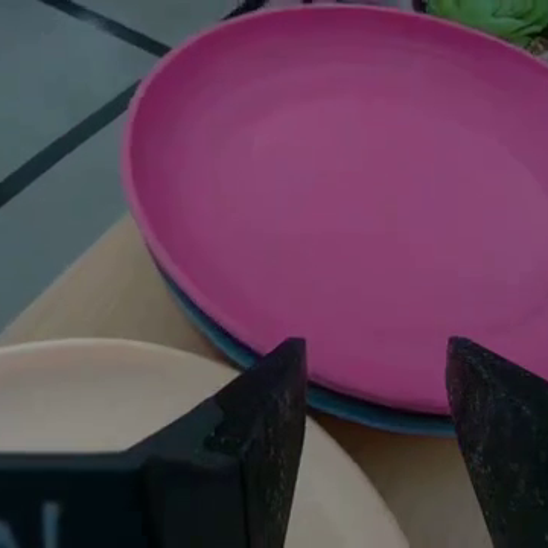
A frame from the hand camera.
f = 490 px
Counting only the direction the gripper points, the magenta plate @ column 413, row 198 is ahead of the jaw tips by 9.5 cm.
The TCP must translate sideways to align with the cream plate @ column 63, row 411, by 9.3 cm to the left.
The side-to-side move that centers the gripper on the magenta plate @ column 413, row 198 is 1.8 cm to the right.
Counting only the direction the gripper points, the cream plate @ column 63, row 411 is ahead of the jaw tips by 2.7 cm.
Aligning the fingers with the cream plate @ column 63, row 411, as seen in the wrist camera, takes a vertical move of 3.2 cm down.
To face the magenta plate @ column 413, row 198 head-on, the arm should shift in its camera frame up.
